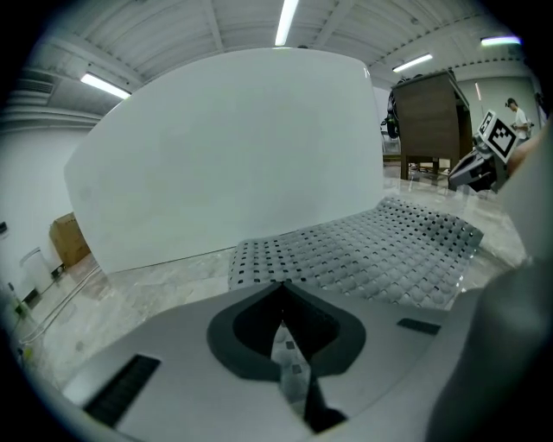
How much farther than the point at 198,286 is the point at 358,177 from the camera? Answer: 13.9 cm
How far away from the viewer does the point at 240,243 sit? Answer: 38.2 cm
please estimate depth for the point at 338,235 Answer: 33.7 cm
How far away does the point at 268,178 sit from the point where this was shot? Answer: 34.1 cm
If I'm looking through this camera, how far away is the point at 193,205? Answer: 32.5 cm
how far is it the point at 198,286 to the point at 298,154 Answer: 41.9 cm
